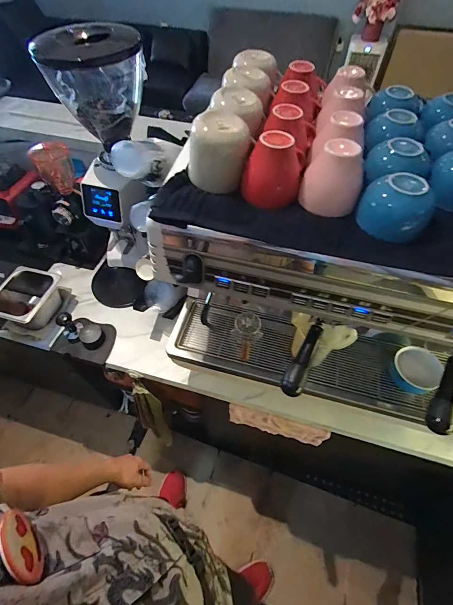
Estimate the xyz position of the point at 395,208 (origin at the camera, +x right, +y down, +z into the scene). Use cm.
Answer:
(22.1, -12.3, 39.1)

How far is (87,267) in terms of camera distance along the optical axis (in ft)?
3.42

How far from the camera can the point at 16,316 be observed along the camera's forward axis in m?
0.80

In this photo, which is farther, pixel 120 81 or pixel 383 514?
pixel 383 514

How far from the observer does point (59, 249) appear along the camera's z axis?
102.4cm

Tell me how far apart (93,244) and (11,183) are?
0.38 meters

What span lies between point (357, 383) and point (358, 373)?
0.079 ft

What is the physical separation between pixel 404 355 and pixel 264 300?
36.6cm

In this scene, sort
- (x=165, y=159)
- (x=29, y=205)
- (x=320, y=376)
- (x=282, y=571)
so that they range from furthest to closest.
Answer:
(x=282, y=571), (x=29, y=205), (x=320, y=376), (x=165, y=159)

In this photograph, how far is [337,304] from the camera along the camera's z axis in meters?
0.45

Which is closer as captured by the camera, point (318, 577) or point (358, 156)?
point (358, 156)

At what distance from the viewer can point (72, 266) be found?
1047 millimetres

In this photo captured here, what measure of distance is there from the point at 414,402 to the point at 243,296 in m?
0.44

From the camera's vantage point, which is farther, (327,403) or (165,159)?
(327,403)

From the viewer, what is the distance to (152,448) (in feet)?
4.47

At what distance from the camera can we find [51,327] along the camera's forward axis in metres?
0.88

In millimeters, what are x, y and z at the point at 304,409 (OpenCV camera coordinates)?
(202, 278, 780)

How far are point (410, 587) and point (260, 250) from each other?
1450mm

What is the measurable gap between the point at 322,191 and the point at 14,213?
1.03 m

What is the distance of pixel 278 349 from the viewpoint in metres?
0.70

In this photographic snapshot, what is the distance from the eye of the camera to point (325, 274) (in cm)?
42.6

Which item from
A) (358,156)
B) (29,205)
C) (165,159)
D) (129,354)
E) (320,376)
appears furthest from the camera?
(29,205)

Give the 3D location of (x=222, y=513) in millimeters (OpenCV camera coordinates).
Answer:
(-19, 896, 1279)
